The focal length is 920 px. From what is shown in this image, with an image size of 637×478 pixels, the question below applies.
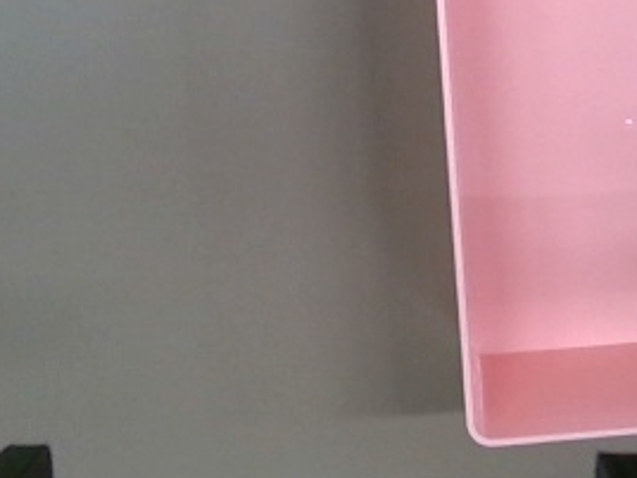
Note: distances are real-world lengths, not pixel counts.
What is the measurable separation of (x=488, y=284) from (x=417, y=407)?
101 millimetres

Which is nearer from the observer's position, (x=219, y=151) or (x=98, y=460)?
(x=219, y=151)

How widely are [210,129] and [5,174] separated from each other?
5.40 inches

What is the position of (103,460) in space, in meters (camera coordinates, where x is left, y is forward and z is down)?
(0.147, 0.670, 0.151)

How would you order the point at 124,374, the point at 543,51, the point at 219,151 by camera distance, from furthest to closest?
1. the point at 124,374
2. the point at 219,151
3. the point at 543,51

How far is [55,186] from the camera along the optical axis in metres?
0.612

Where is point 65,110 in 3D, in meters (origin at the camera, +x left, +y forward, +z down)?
(0.161, 0.597, -0.083)

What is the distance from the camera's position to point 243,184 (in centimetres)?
60.3

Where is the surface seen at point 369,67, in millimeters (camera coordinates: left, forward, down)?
(-33, 574, -108)

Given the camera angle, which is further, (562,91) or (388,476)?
(388,476)

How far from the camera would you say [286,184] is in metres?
0.601

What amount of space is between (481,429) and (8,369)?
1.066ft

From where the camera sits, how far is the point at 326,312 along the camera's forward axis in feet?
2.054

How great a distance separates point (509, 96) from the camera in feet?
1.876

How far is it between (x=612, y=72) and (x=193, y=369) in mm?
340

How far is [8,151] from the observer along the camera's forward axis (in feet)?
1.993

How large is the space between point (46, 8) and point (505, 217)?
1.051 feet

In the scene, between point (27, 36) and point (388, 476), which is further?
point (388, 476)

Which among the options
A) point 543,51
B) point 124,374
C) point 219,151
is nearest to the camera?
point 543,51

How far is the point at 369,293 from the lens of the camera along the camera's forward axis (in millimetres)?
620

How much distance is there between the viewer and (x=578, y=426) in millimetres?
532

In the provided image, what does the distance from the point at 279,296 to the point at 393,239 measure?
3.37 inches

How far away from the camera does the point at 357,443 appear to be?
65.4 cm
